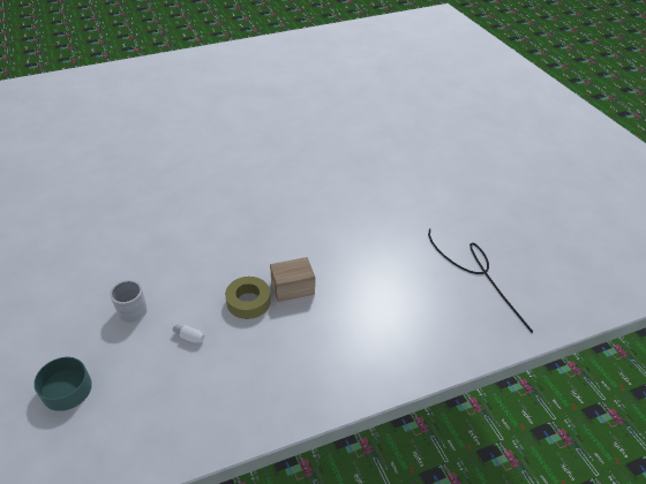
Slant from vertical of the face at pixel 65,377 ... 90 degrees
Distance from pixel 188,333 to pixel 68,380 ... 15.2 cm
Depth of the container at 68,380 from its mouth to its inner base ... 2.2 cm
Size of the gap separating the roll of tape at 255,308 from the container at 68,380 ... 19.0 cm
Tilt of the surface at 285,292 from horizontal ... 90 degrees
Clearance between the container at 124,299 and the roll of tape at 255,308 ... 10.6 cm
